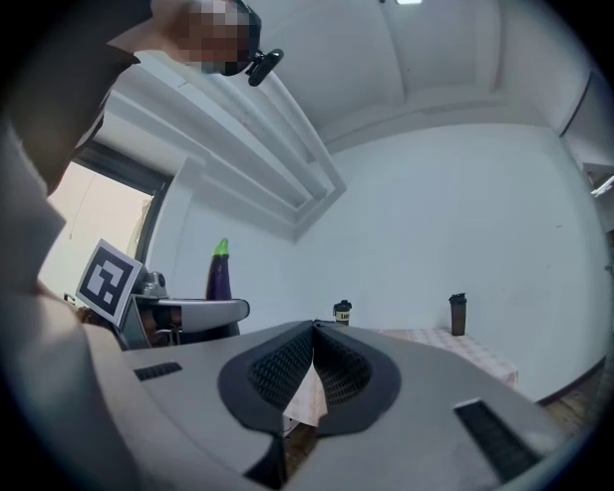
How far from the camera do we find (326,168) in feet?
3.106

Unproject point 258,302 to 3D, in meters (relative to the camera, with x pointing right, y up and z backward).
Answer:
(-0.320, -0.373, -0.933)

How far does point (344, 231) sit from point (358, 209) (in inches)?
6.04

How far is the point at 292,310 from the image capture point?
1071mm

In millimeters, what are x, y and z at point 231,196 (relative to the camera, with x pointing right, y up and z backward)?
(-483, 313, -890)

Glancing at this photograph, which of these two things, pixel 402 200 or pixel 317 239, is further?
pixel 317 239

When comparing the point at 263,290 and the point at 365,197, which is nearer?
the point at 365,197

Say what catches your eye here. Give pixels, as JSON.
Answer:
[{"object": "eggplant", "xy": [219, 275]}]

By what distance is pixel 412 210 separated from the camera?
0.669 meters

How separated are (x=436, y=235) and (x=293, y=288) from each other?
3.105 ft

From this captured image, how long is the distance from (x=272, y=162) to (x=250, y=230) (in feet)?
1.798

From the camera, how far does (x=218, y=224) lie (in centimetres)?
80.3

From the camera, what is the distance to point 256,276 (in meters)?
0.960

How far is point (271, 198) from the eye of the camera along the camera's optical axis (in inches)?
46.24

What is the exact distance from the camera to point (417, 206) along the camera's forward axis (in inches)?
25.75

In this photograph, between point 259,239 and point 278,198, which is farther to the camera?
point 278,198

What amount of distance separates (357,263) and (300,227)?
18.46 inches

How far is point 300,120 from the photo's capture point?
2.240 feet
